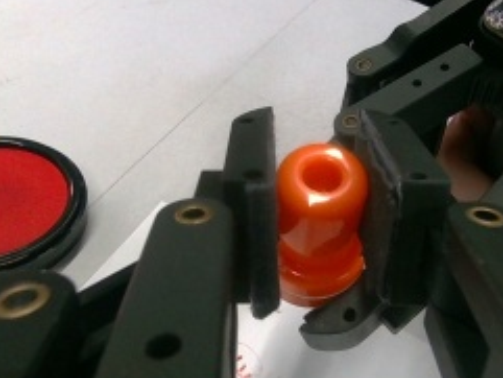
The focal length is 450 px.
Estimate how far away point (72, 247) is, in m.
0.180
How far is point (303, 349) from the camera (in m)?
0.175
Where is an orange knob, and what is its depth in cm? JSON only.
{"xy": [322, 176], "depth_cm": 9.7}
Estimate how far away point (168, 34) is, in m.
0.303
